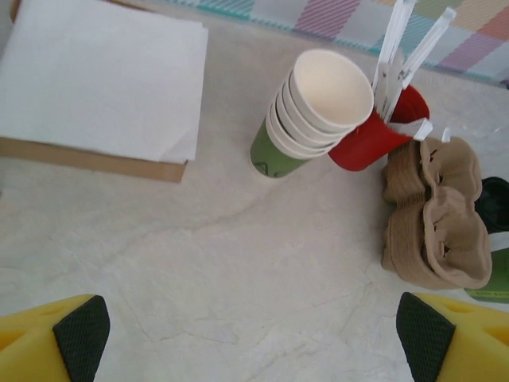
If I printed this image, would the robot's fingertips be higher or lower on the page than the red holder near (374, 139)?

lower

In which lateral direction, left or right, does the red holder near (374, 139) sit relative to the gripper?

right

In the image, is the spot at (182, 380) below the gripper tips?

yes

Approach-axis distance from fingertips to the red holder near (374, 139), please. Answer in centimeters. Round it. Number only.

33

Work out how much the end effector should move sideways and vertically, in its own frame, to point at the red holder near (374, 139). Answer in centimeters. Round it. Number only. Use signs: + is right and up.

16, -5

